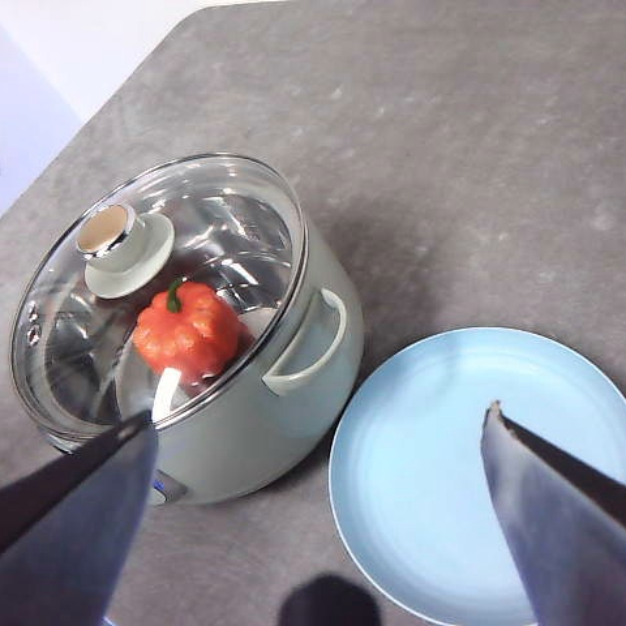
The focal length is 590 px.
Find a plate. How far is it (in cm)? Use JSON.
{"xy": [467, 510], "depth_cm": 38.5}
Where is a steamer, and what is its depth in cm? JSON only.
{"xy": [286, 393], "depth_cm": 37.0}
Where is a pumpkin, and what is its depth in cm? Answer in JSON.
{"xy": [189, 330], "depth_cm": 43.0}
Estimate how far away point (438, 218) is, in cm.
53.5
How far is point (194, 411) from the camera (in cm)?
34.6
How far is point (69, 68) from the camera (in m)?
1.334
